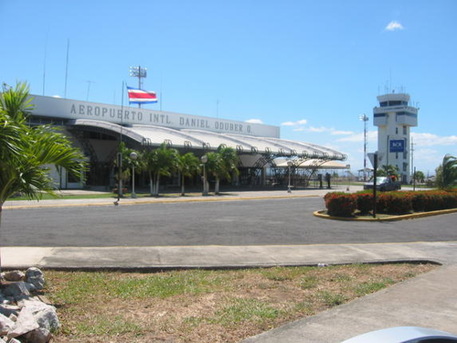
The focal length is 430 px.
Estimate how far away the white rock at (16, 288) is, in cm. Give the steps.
Edges: (0, 288), (27, 289)
True size ≈ 35.6 cm
Size in the image = √((27 − 0)² + (289 − 288)²) = 27 px
Depth = focal length × true size / size in the image = 430 × 35.6 / 27 = 567.0 cm
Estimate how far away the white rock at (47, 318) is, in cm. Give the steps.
Edges: (43, 307), (52, 331)
True size ≈ 27.1 cm
Size in the image = √((52 − 43)² + (331 − 307)²) = 26 px
Depth = focal length × true size / size in the image = 430 × 27.1 / 26 = 448.2 cm
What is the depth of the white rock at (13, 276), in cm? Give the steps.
Edges: (2, 275), (25, 275)
True size ≈ 32.8 cm
Size in the image = 25 − 2 = 23 px
Depth = focal length × true size / size in the image = 430 × 32.8 / 23 = 613.2 cm
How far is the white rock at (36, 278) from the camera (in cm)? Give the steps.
Edges: (35, 267), (35, 289)
True size ≈ 32.5 cm
Size in the image = 289 − 267 = 22 px
Depth = focal length × true size / size in the image = 430 × 32.5 / 22 = 635.2 cm
